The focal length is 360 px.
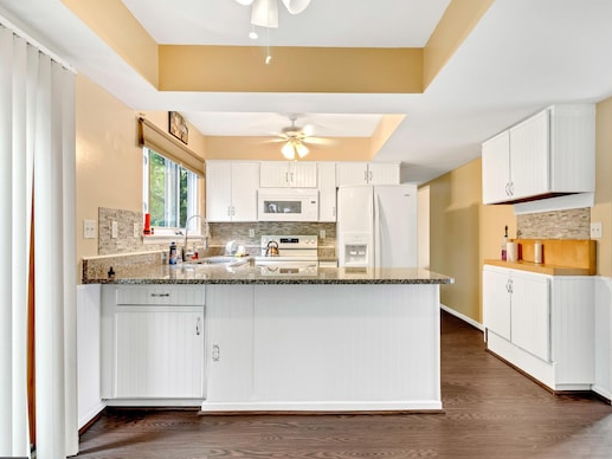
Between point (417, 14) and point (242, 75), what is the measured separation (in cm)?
115

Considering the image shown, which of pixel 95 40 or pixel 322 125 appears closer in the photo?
pixel 95 40

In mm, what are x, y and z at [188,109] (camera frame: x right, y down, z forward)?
(-895, -925, 2866)

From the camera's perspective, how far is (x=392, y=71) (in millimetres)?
2404

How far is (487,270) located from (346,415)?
7.08 ft

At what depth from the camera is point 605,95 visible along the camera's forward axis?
2393 millimetres

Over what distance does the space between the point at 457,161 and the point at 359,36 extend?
9.36 ft

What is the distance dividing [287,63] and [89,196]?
4.93 ft

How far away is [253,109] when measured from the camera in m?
2.80

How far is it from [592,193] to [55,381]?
3.57 meters

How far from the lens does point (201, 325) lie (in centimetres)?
233

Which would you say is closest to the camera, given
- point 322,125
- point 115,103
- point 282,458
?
point 282,458

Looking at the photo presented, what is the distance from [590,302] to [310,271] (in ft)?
6.80

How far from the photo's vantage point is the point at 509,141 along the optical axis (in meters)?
3.10

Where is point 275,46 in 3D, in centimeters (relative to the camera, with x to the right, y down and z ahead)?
(-20, -120, 242)

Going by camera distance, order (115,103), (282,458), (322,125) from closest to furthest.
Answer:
(282,458) → (115,103) → (322,125)

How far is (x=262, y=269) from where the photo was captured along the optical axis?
2.71m

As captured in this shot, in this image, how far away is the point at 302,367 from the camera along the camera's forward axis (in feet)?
7.60

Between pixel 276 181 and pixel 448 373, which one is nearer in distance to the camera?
pixel 448 373

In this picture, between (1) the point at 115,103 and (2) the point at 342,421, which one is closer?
(2) the point at 342,421

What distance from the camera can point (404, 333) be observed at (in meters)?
2.28

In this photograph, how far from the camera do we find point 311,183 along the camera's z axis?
4698 mm

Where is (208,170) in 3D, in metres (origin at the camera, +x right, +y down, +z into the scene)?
(-1.23, -0.75, 4.76)
